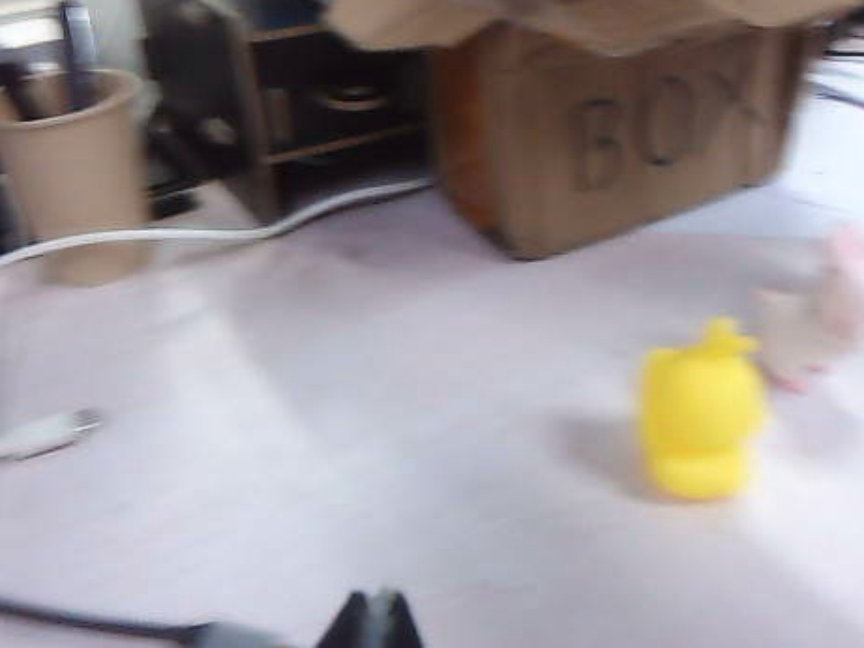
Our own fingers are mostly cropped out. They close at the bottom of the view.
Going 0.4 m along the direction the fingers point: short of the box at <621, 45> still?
No.
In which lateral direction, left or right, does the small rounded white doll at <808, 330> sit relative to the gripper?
It's right for the small rounded white doll at <808, 330>.
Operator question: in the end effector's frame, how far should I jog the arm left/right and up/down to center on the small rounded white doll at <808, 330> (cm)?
The in-plane displacement from the gripper axis to the small rounded white doll at <808, 330> amounts to 13.9 cm to the right and 9.5 cm down.
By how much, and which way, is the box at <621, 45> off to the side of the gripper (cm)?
Best guess: 6.6 cm to the right.
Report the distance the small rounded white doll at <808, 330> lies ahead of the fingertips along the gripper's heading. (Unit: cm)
Still 21.2 cm.
